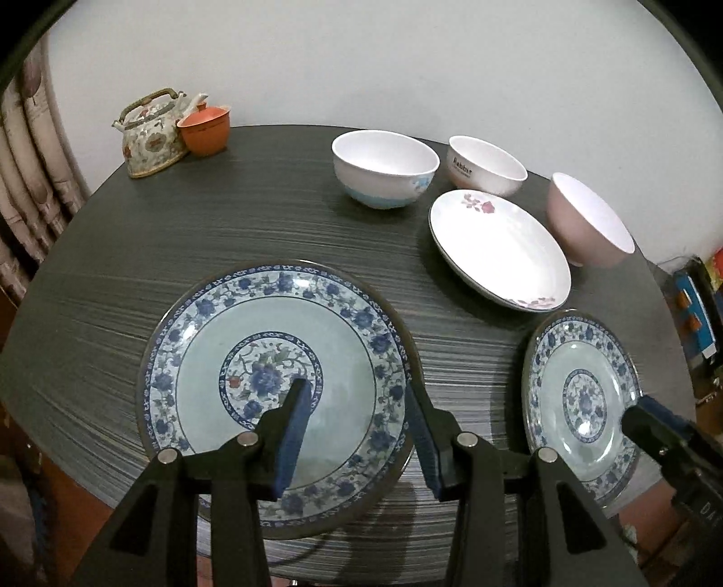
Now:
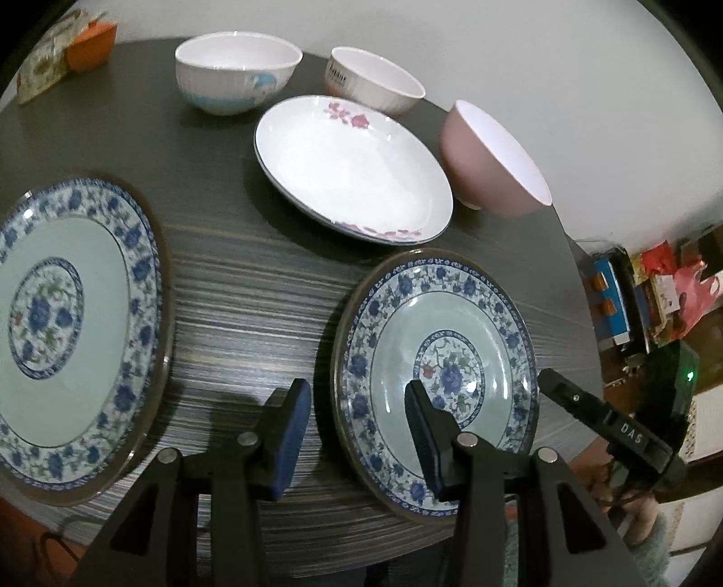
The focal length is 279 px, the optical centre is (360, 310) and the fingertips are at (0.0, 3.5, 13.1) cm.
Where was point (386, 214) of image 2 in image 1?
[528, 286]
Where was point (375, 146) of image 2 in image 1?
[504, 228]
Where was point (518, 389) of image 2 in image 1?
[628, 408]
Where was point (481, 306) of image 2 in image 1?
[598, 347]
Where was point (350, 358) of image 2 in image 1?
[530, 395]
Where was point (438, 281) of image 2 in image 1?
[570, 333]
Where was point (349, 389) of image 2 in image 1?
[532, 416]
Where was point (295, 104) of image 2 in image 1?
[443, 200]
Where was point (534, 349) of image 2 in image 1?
[637, 374]
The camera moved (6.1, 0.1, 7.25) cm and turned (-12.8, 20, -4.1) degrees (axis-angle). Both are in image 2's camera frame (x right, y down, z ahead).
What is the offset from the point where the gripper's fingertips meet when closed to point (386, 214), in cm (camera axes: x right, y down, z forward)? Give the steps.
Same point in image 1: (528, 286)
Lens distortion: too large to triangulate
Depth ≈ 21.0 cm
Right of the camera ≈ 2.1 cm
Down from the camera ≈ -7.6 cm
From the fingertips = (right, down, depth) - fingertips = (2.1, -7.6, 21.0) - (0.0, 3.5, 13.1) = (2.1, -11.1, 7.9) cm
Is that point where the fingertips would close? no
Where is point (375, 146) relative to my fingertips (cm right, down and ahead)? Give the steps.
Same point in image 1: (504, 228)
Lens distortion: too large to triangulate
Depth ≈ 23.4 cm
Right of the camera ≈ 1.5 cm
Down from the camera ≈ -15.8 cm
From the fingertips = (right, down, depth) - fingertips = (1.5, -15.8, 23.4) - (0.0, 3.5, 13.1) = (1.5, -19.3, 10.3) cm
Is that point where the fingertips would close? no
